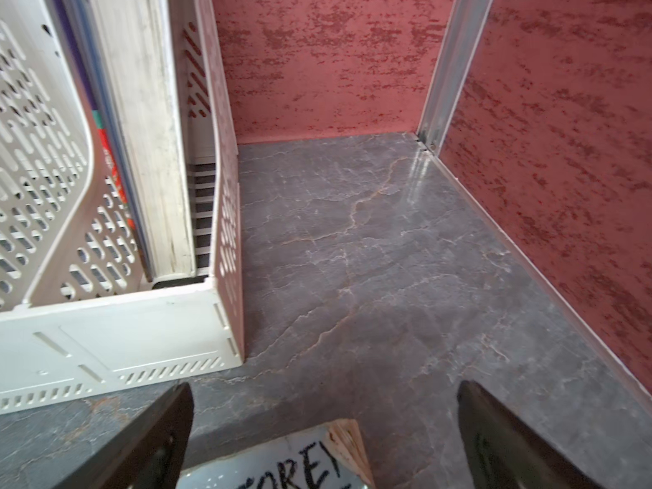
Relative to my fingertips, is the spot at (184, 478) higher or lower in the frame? In the frame, the spot at (184, 478) appears lower than the fingertips.
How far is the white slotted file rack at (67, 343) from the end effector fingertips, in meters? Estimated at 0.134m.
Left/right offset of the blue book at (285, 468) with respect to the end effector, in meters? About 0.017m left.
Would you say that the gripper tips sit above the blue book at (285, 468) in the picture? Yes.
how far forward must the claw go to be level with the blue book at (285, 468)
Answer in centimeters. 1.2cm more.
